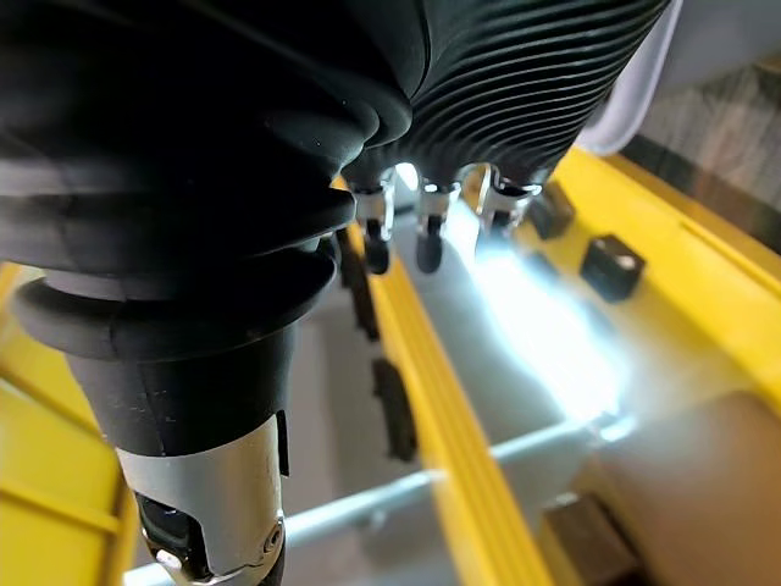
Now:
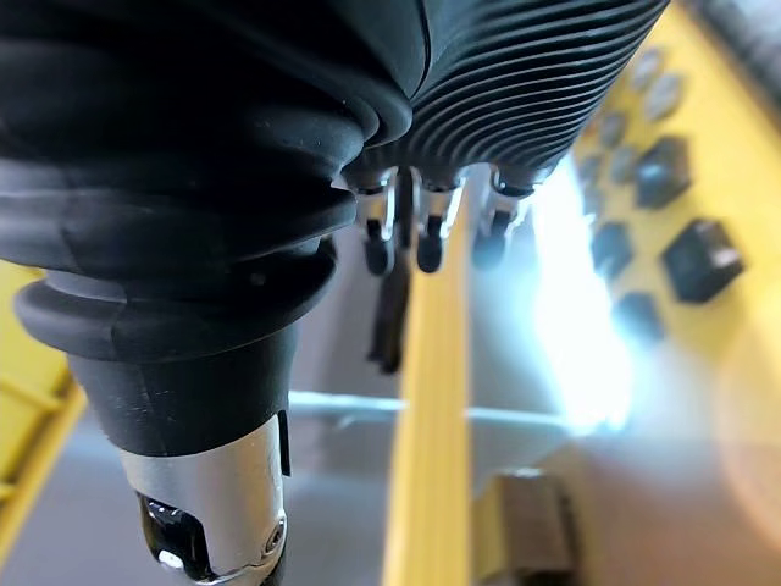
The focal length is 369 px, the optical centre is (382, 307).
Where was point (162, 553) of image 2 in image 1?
on the gripper
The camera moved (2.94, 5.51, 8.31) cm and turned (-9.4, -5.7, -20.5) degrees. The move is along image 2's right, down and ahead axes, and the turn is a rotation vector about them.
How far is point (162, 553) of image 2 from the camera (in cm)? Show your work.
Match in image 1: it moves with the camera, so can't triangulate
Estimated depth ≈ 8.1 cm
